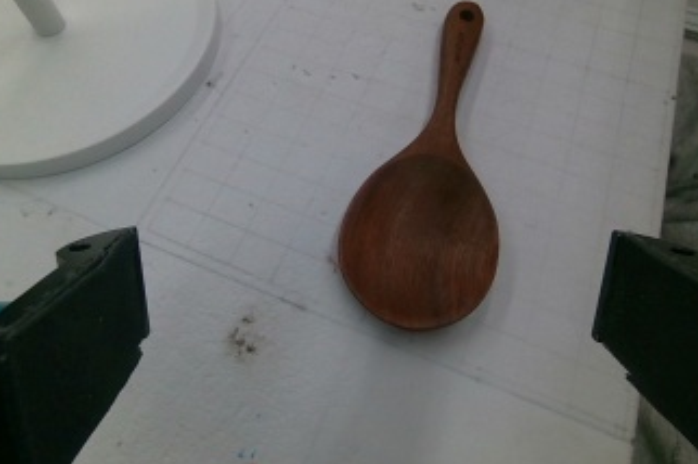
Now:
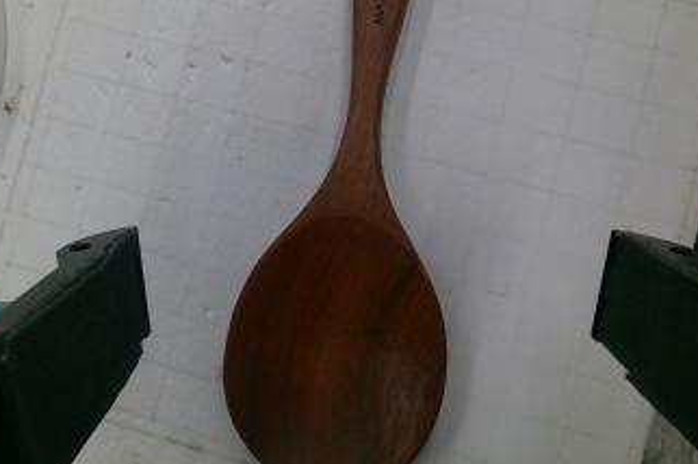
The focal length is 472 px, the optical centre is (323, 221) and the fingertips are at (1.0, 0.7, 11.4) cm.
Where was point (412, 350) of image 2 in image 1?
[474, 239]
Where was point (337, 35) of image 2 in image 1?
[427, 73]
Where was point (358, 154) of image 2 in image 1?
[442, 123]
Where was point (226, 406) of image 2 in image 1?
[334, 272]
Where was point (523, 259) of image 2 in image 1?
[547, 206]
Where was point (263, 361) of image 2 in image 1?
[368, 236]
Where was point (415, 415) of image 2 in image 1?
[475, 280]
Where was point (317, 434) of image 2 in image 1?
[402, 290]
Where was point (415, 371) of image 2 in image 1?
[475, 254]
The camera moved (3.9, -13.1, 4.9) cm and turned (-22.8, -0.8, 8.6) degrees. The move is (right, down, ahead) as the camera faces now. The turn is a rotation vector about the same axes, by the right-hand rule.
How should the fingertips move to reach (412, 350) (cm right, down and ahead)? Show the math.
In image 1: (474, 239)
Lens distortion: small
Without the rotation = (474, 239) rotated by (22.8, 0.8, -8.6) degrees = (480, 17)
Shift in y = 17 - 350 = -333 px
Pixels from centre = 17 - 221 = -204 px
Depth = (focal length × move down - pixels from centre × move ahead) / shift = (472 × (-13.1) - (-204) × 4.9) / (-333) = (-6183.2 - (-999.6)) / (-333) = -5183.6 / (-333) = 15.6 cm
Right of the camera = (x - centre x) × depth / focal length = (412 - 323) × 15.6 / 472 = 2.9 cm
Down from the camera = (y - centre y) × depth / focal length = (350 - 221) × 15.6 / 472 = 4.3 cm
From the fingertips = (right, down, depth) - fingertips = (2.9, 4.3, 15.6) - (1.0, 0.7, 11.4) = (1.9, 3.6, 4.2) cm
Would the fingertips close on that exact spot? no
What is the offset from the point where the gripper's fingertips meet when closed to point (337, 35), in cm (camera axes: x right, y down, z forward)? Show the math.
In image 1: (427, 73)
Lens distortion: small
Without the rotation = (427, 73) rotated by (22.8, 0.8, -8.6) degrees = (416, -199)
Shift in y = -199 - 35 = -234 px
Pixels from centre = -199 - 221 = -420 px
Depth = (focal length × move down - pixels from centre × move ahead) / shift = (472 × (-13.1) - (-420) × 4.9) / (-234) = (-6183.2 - (-2058)) / (-234) = -4125.2 / (-234) = 17.6 cm
Right of the camera = (x - centre x) × depth / focal length = (337 - 323) × 17.6 / 472 = 0.5 cm
Down from the camera = (y - centre y) × depth / focal length = (35 - 221) × 17.6 / 472 = -6.9 cm
From the fingertips = (right, down, depth) - fingertips = (0.5, -6.9, 17.6) - (1.0, 0.7, 11.4) = (-0.5, -7.6, 6.2) cm
Would the fingertips close on that exact spot? no
